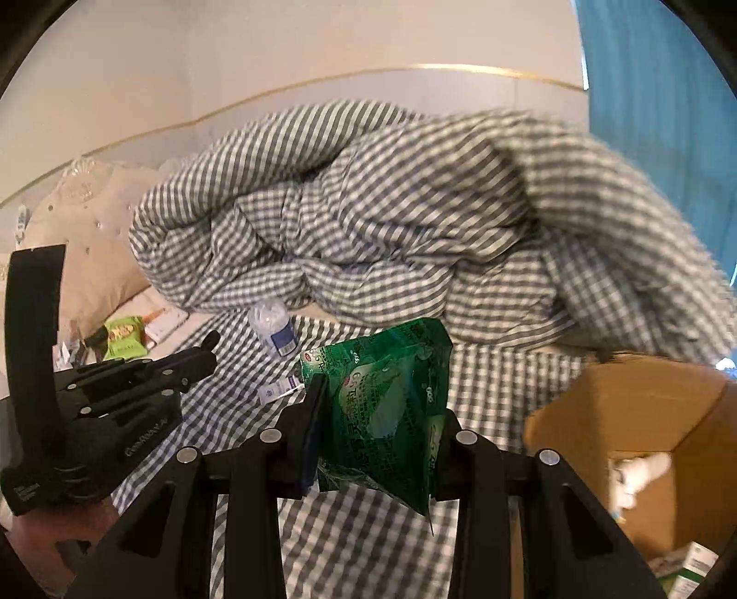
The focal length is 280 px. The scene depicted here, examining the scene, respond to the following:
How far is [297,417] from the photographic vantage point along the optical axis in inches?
3.45

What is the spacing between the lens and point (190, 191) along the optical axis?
39.1cm

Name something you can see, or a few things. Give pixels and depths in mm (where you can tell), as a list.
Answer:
- glossy crinkled green foil pouch [387, 401]: 91 mm
- brown cardboard box [645, 405]

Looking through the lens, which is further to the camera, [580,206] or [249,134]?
[249,134]

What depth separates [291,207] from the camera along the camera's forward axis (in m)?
0.481

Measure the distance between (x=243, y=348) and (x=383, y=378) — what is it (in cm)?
44.2

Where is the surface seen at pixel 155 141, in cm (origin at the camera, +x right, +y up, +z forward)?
(-116.7, 91.9, 102.1)

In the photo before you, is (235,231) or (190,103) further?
(190,103)

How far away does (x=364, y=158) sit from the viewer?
36.3 centimetres

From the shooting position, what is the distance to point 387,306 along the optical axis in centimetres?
45.0

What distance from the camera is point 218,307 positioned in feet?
1.772

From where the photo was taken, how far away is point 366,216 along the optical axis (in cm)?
39.0

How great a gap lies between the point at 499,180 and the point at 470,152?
0.049 metres

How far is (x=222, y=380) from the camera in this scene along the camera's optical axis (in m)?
0.408

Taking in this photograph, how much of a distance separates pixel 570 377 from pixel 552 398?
0.050m

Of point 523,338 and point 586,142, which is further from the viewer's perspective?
point 523,338

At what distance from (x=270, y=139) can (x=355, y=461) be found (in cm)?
48.5

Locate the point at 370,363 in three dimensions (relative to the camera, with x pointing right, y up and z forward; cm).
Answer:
(0.1, -1.9, 9.7)
